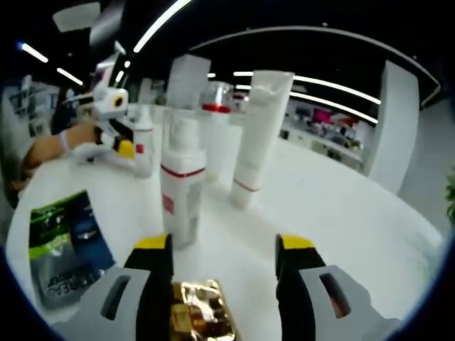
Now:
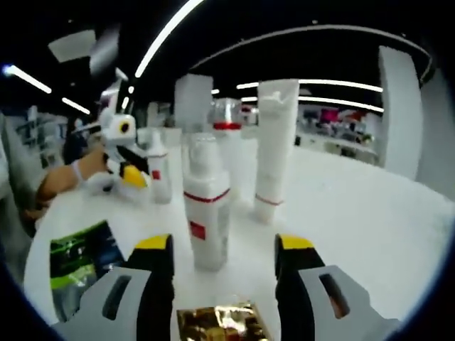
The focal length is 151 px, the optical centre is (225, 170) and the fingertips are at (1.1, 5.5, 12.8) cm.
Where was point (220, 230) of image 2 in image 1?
[190, 207]
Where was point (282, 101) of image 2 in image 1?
[273, 92]
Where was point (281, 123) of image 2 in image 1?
[269, 114]
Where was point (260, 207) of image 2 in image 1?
[237, 191]
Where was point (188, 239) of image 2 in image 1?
[161, 214]
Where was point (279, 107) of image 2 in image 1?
[269, 98]
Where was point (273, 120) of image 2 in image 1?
[261, 109]
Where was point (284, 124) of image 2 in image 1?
[271, 115]
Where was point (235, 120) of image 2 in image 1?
[225, 104]
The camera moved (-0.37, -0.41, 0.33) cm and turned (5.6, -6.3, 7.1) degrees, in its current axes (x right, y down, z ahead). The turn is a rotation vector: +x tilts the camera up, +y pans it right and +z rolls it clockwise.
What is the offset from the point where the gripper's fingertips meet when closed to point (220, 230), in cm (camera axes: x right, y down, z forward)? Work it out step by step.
Same point in image 1: (190, 207)
Lens distortion: small
Without the rotation = (190, 207) rotated by (-5.6, 6.3, -7.1) degrees = (212, 225)
Parallax in x = 212 - 220 = -8 px, too small to triangulate
Depth ≈ 11.0 cm
Right of the camera ≈ -0.4 cm
Down from the camera ≈ 4.6 cm
From the fingertips = (right, down, depth) - fingertips = (-0.4, 4.6, 11.0) - (1.1, 5.5, 12.8) = (-1.5, -0.9, -1.8) cm
Between the fingers? yes
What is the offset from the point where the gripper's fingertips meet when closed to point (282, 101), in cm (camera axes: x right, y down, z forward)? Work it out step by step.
Same point in image 1: (273, 92)
Lens distortion: too large to triangulate
Depth ≈ 14.8 cm
Right of the camera ≈ 6.4 cm
Down from the camera ≈ -7.8 cm
From the fingertips = (right, down, depth) - fingertips = (6.4, -7.8, 14.8) - (1.1, 5.5, 12.8) = (5.3, -13.3, 2.0) cm
Between the fingers? no
